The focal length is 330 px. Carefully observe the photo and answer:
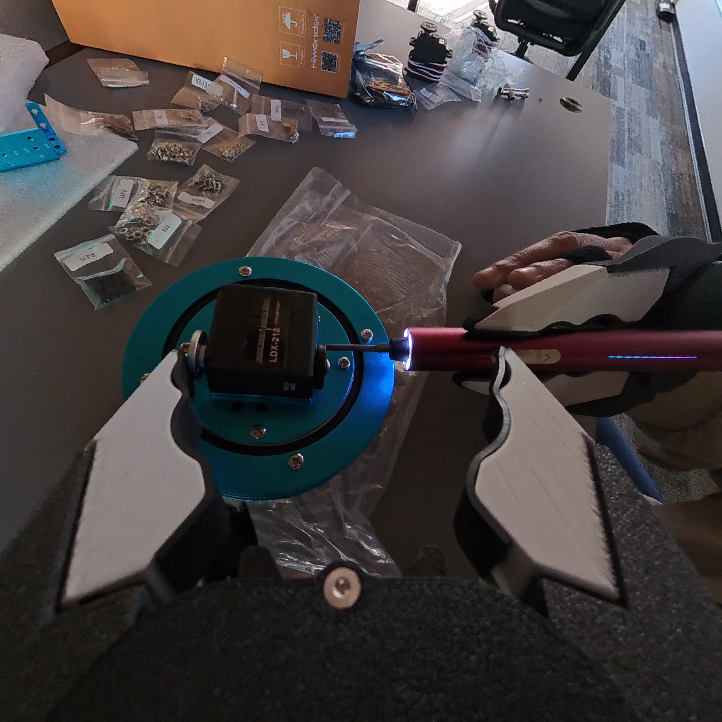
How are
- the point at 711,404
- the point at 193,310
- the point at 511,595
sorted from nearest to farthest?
1. the point at 511,595
2. the point at 193,310
3. the point at 711,404

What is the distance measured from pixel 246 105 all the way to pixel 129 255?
222 millimetres

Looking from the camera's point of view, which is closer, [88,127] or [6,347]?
[6,347]

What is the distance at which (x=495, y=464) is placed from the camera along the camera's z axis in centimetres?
7.8

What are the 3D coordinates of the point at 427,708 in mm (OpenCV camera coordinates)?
(8, 42, 40)

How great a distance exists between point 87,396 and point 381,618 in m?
0.23

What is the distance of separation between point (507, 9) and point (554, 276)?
228.6cm

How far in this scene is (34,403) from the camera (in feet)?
0.61

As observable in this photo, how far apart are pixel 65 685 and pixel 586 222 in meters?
0.49

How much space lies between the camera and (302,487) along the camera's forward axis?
13.1 centimetres

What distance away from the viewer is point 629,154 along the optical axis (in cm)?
215.2

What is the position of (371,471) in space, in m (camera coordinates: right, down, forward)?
(0.006, 0.071, 0.213)

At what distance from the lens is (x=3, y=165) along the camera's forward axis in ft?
0.80

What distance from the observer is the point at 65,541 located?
0.190 feet

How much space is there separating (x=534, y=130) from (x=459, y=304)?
330 millimetres

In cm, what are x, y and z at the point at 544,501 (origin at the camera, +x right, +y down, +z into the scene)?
(3.8, 2.9, 7.0)

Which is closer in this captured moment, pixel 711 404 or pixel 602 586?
pixel 602 586

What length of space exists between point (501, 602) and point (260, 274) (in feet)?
0.54

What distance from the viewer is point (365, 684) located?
0.134 feet

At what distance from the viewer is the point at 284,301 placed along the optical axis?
0.14 meters

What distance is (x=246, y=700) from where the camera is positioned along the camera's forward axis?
3.9 cm

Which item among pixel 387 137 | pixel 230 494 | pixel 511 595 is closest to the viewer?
pixel 511 595

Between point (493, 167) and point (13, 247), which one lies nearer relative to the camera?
point (13, 247)
